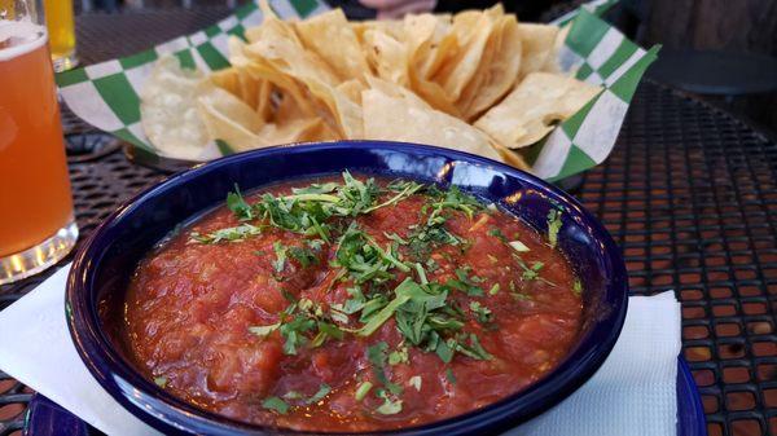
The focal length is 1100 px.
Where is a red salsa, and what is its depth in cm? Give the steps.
Location: (351, 305)
Edge pixels: (126, 313), (576, 298)
Size in pixels = √((576 - 126)² + (313 - 298)²) = 450 px
Actual size ≈ 11.8 cm
Depth = focal length × actual size / size in pixels = 1100 × 11.8 / 450 = 28.8 cm
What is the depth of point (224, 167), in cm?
34.4
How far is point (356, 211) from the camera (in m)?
0.323
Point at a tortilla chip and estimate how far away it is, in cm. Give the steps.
Location: (420, 126)
Edge pixels: (363, 108), (504, 159)
Size in pixels = √((504 - 363)² + (159 - 108)²) = 150 px
Actual size ≈ 5.8 cm
Depth = focal length × actual size / size in pixels = 1100 × 5.8 / 150 = 42.5 cm
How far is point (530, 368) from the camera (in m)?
0.272
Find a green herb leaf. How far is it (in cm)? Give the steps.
Location: (227, 234)
Edge pixels: (191, 239), (260, 229)
Size in pixels = √((260 - 191)² + (239 - 229)²) = 70 px
Actual size ≈ 2.0 cm
Depth = focal length × actual size / size in pixels = 1100 × 2.0 / 70 = 31.4 cm
